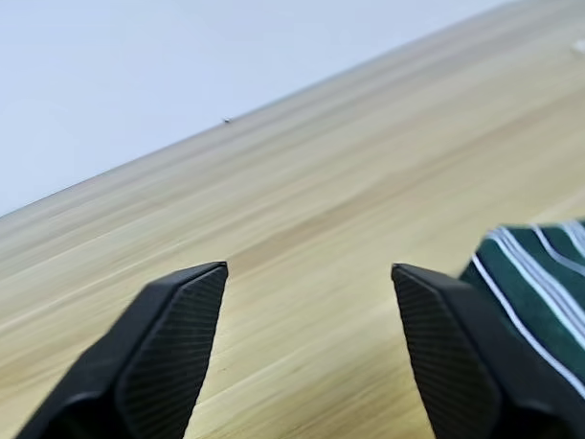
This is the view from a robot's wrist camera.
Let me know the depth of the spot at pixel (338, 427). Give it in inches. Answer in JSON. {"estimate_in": 5.4}
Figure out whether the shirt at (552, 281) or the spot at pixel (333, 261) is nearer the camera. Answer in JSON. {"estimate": "shirt at (552, 281)"}
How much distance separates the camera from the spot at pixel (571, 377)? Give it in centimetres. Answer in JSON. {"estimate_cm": 12.7}
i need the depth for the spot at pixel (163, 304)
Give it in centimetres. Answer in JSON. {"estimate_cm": 6.4}
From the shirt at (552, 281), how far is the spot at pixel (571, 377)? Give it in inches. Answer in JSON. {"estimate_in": 2.3}
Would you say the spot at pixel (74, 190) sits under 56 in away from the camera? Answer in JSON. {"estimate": true}
